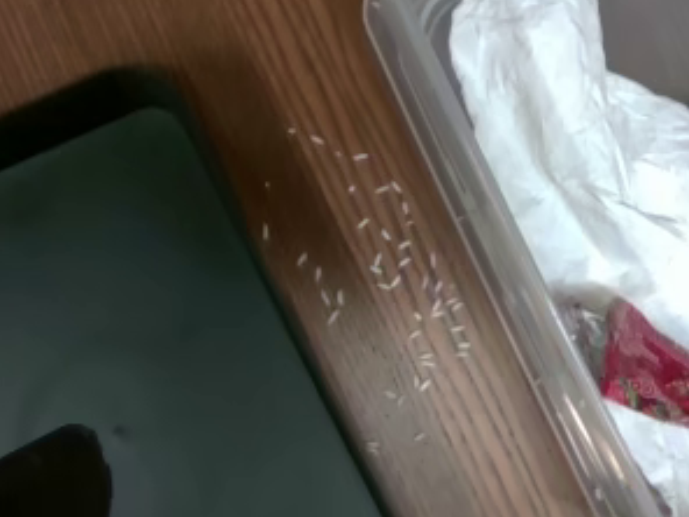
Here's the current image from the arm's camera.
Input: Which of pixel <236, 369> or pixel <91, 515> is the shorter distance from the camera?
Output: pixel <91, 515>
Input: What's the distance between pixel <236, 369> and pixel <313, 401>? No need to be exact.
Output: approximately 4 centimeters
Input: Which one is closer to the lens, pixel <399, 85> or pixel <513, 236>, in this image?
Output: pixel <513, 236>
Input: the depth at pixel <313, 401>? No need to be exact.
Output: approximately 35 centimeters
Input: please estimate depth for pixel <478, 473>
No need to be exact.
Output: approximately 36 centimeters
Input: What depth would a depth sensor at the camera report for pixel <289, 513>? No need to be exact.
Output: approximately 36 centimeters
